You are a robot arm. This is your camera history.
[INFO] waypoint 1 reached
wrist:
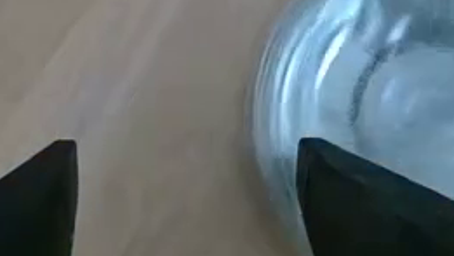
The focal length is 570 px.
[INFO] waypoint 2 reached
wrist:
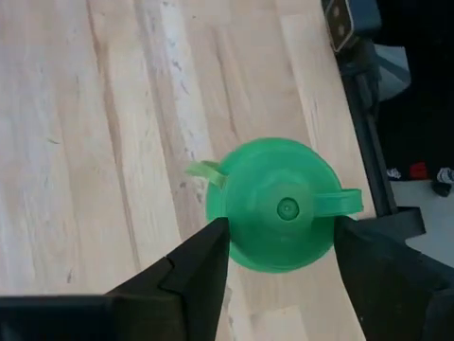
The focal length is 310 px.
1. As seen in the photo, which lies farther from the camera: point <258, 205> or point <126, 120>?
Point <126, 120>.
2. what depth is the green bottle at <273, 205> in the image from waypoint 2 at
10.1 centimetres.
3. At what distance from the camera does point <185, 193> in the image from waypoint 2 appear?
29.1 centimetres.
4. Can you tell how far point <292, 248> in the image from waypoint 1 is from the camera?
15.7 centimetres.
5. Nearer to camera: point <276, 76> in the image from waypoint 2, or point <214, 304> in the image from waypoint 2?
Point <214, 304> in the image from waypoint 2.
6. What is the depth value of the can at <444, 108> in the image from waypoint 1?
14.6 centimetres.
